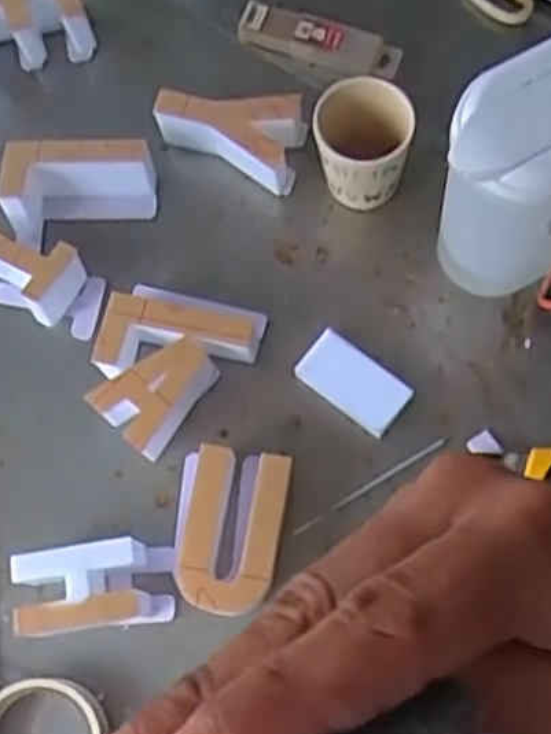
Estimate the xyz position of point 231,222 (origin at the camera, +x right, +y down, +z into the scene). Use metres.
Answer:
(-0.035, -0.119, 0.740)

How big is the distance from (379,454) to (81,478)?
227 millimetres

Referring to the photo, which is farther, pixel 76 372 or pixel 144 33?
pixel 144 33

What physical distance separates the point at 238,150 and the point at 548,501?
0.599 m

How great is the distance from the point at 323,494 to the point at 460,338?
0.544 feet

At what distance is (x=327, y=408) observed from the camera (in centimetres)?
68.0

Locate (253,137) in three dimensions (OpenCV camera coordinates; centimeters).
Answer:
(-1.7, -18.5, 72.3)

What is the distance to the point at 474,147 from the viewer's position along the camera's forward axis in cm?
52.4

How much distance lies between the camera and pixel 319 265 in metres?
0.722

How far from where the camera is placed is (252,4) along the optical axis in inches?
31.03

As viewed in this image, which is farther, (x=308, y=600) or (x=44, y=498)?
(x=44, y=498)

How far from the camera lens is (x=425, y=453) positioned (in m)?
0.656

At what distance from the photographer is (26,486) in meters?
0.683

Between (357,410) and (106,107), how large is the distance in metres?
0.393

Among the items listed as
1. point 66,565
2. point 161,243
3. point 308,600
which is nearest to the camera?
point 308,600

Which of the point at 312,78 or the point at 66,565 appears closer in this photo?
the point at 66,565

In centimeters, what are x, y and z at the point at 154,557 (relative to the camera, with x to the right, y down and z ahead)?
(-8.7, 14.0, 64.9)

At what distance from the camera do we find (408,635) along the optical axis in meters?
0.149

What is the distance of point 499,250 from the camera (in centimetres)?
62.2

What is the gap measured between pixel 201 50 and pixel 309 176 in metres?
0.174

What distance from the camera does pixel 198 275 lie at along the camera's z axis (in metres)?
0.717

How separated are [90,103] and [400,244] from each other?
13.17 inches

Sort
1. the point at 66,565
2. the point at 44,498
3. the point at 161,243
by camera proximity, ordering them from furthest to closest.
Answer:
1. the point at 161,243
2. the point at 44,498
3. the point at 66,565
